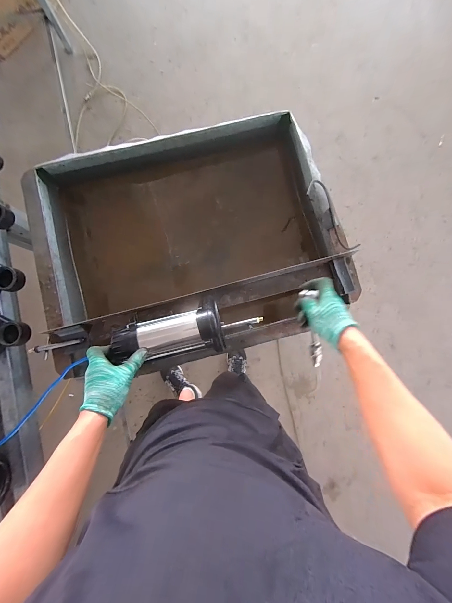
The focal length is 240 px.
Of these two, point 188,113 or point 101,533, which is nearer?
point 101,533

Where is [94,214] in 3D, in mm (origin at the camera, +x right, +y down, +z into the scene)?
(-387, -256, 710)

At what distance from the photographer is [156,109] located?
1.552m

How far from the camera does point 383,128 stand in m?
1.641

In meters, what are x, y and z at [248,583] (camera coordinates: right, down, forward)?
(0.015, 0.192, 0.164)

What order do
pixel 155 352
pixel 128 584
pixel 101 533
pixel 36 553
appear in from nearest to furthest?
pixel 128 584 < pixel 101 533 < pixel 36 553 < pixel 155 352

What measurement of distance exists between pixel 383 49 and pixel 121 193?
94.78 inches

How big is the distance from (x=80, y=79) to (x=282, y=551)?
2411 mm

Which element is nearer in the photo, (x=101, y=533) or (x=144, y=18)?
(x=101, y=533)

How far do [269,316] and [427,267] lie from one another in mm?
1294

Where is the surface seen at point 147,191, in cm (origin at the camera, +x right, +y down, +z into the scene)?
(-23.5, -32.9, 72.1)

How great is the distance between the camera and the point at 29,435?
0.604 metres

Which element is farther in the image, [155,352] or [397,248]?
[397,248]

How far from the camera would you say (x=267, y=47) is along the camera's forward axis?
63.29 inches

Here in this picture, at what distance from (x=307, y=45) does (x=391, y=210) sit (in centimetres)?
125.9

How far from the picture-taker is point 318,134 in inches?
60.79

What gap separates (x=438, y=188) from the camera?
1487mm

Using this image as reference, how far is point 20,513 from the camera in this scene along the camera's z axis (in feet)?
1.004

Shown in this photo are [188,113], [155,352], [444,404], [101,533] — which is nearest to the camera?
[101,533]

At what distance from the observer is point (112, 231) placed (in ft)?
2.392

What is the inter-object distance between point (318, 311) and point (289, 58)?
2038 millimetres

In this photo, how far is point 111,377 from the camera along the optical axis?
435 millimetres

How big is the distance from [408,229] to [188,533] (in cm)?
182.9
